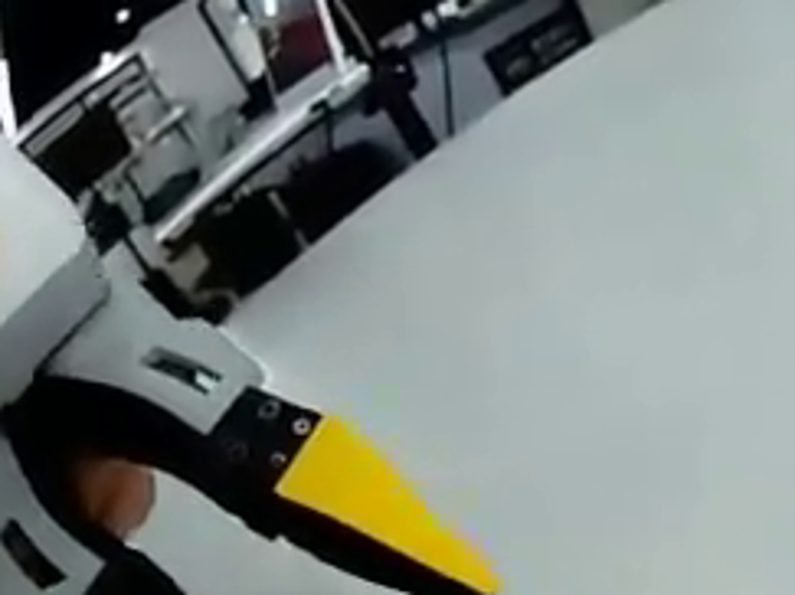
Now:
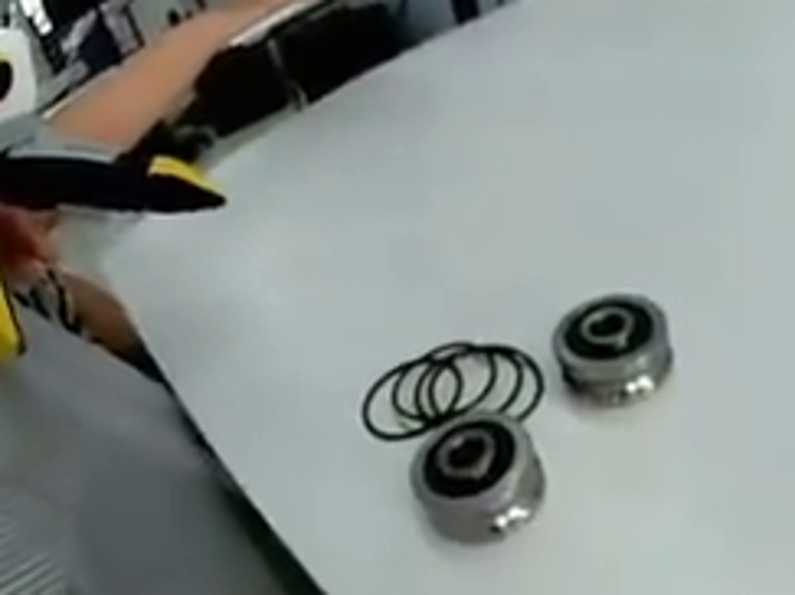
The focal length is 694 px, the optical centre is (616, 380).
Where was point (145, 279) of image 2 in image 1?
hidden
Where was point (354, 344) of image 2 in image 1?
out of view
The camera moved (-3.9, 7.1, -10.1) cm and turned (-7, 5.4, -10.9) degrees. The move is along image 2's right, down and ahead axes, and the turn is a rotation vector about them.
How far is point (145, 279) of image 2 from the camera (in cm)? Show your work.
Same point in image 1: hidden, so can't triangulate
Estimated depth ~ 41.2 cm
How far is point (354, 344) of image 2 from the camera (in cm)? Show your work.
Same point in image 1: out of view, so can't triangulate
Estimated depth ~ 30.1 cm
